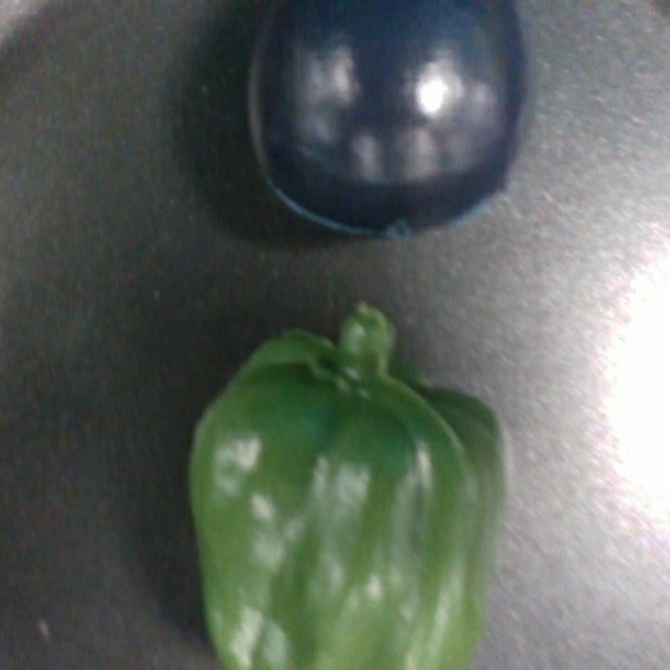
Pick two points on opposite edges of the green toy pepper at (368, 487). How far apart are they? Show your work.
Actual span ≈ 4.5 cm
Endpoints: (189, 487), (504, 487)
Span in pixels = 504 - 189 = 315 px
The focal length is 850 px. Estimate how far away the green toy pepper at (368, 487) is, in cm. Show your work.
Depth = focal length × actual span / span in pixels = 850 × 4.5 / 315 = 12.1 cm
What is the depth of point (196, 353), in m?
0.156
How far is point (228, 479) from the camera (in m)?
0.118
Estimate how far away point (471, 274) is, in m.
0.155
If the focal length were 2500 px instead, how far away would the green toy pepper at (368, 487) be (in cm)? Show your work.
Depth = focal length × actual span / span in pixels = 2500 × 4.5 / 315 = 35.7 cm
